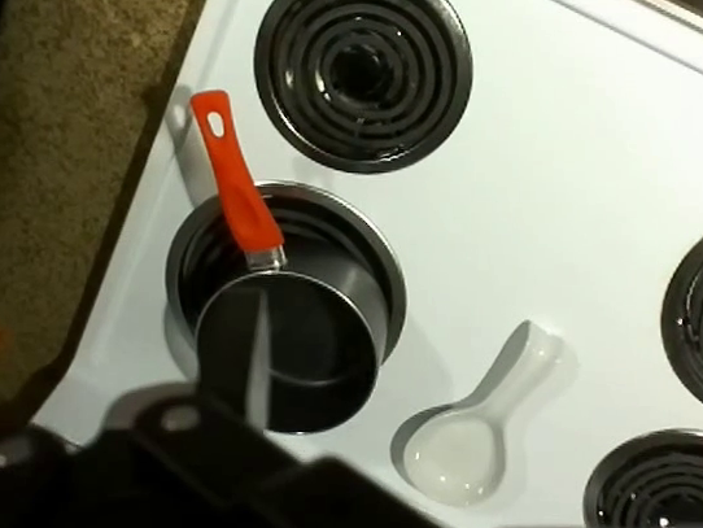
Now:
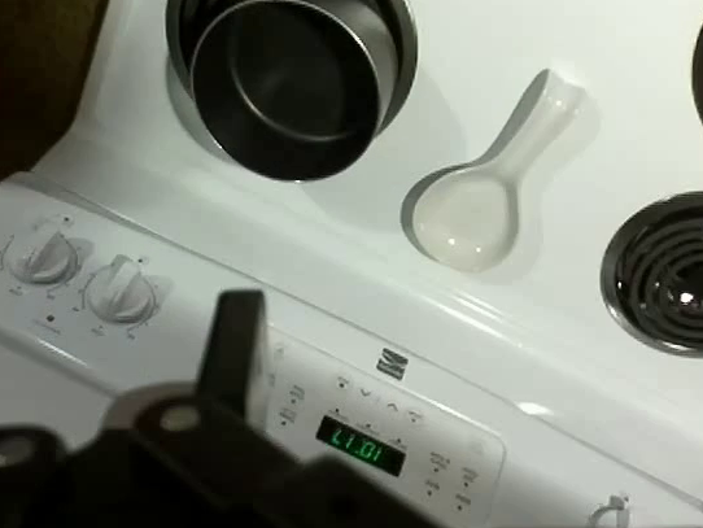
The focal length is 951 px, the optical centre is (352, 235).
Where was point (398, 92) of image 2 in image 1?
[390, 342]
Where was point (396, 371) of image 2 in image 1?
out of view
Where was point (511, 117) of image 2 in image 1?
[496, 362]
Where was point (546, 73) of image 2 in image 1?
[528, 324]
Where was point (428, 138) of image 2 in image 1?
[417, 380]
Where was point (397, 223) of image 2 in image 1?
[388, 460]
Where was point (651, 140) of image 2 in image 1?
[626, 383]
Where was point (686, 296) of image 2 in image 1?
[665, 522]
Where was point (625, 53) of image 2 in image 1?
[599, 307]
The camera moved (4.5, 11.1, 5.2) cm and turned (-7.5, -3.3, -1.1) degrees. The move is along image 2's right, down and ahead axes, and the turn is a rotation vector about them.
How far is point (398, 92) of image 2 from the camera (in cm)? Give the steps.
In image 1: (390, 342)
Lens distortion: small
Corrected for the turn = (390, 342) rotated by (7.5, 3.3, 1.1) degrees = (444, 218)
Parallax in y = 218 − 92 = 126 px
Pixels from centre = 218 − 235 = -17 px
Depth = (focal length × move down − pixels from centre × move ahead) ÷ parallax = (951 × 11.1 − (-17) × 5.2) ÷ 126 = (10556.1 − (-88.4)) ÷ 126 = 10644.5 ÷ 126 = 84.5 cm
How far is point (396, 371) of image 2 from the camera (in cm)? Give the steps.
In image 1: out of view, so can't triangulate
Depth by eye ≈ 85.5 cm
